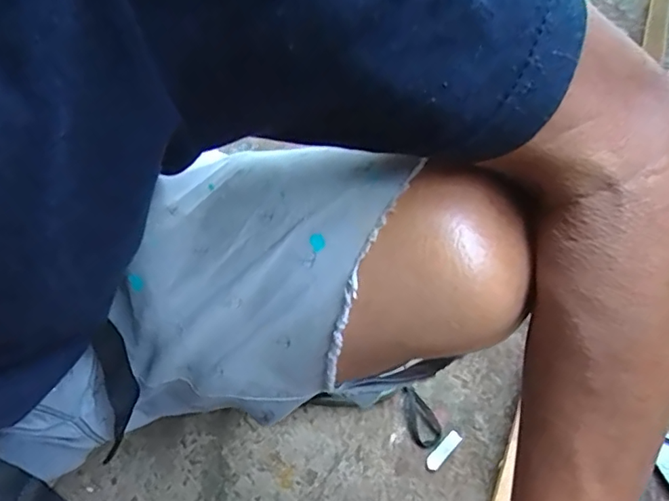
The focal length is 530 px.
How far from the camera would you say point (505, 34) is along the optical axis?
0.172 meters

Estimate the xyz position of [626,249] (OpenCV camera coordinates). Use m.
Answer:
(0.108, 0.000, 0.200)

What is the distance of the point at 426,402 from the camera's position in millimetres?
569

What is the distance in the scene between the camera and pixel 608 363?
0.690 ft

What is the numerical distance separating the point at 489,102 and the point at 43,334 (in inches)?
8.47

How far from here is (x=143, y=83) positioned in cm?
17.2

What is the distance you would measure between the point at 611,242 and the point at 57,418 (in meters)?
0.353

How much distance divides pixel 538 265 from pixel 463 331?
0.042 m

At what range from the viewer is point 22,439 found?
35.1 cm

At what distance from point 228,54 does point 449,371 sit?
1.609 feet

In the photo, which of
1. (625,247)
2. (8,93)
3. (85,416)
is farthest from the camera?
(85,416)

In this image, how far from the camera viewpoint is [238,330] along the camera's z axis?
27.2 centimetres

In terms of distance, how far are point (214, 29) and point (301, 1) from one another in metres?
0.029

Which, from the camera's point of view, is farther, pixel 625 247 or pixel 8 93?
pixel 625 247

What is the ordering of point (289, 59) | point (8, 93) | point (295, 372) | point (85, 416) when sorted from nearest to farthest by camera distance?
1. point (8, 93)
2. point (289, 59)
3. point (295, 372)
4. point (85, 416)

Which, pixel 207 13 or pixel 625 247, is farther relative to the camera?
pixel 625 247

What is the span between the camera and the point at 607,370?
21.1cm

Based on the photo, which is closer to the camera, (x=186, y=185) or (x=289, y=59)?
(x=289, y=59)

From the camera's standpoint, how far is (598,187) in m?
0.201

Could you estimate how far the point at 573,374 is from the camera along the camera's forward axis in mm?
217

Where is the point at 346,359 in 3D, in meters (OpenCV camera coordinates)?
(0.005, 0.051, 0.251)

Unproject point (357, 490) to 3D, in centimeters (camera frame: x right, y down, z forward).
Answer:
(2.2, 23.1, 51.0)

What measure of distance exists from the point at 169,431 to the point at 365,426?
21.0 cm
